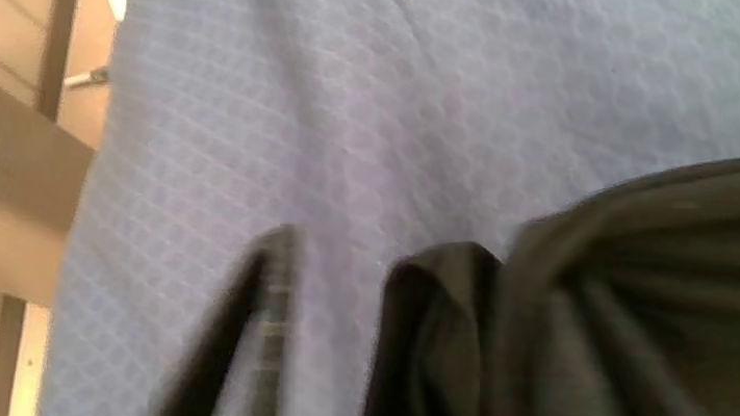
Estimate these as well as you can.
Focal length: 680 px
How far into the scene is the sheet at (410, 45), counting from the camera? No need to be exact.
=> Approximately 8 in.
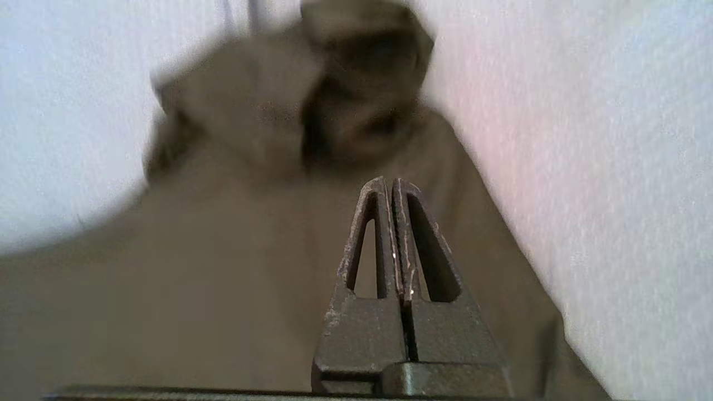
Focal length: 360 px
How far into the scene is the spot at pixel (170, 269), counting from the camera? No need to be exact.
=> Approximately 8 in.
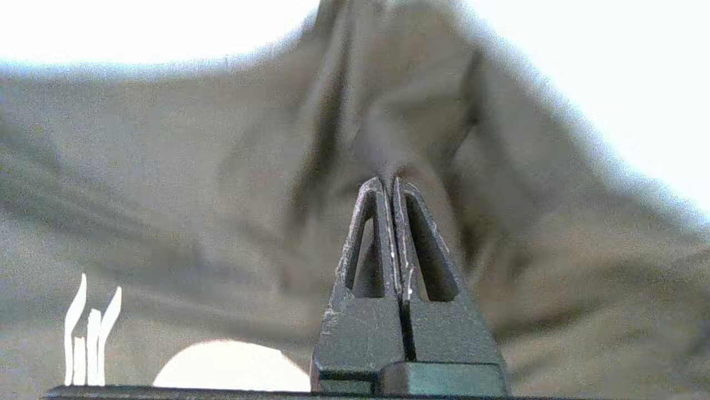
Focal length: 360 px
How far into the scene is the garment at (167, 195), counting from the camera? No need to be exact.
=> Approximately 8 in.
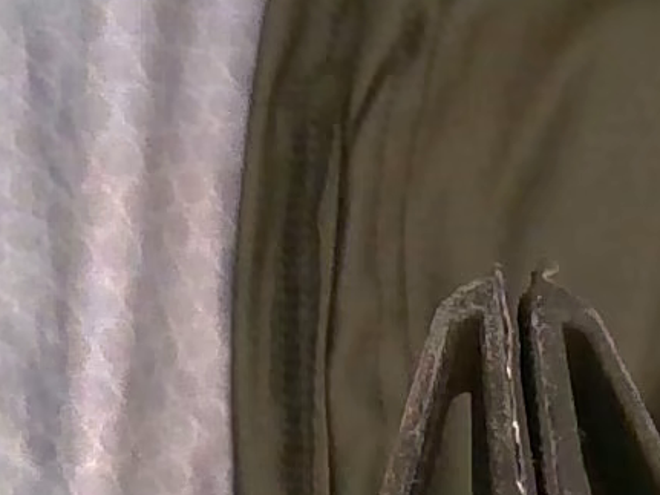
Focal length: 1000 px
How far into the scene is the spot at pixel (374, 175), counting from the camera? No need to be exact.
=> Approximately 8 in.
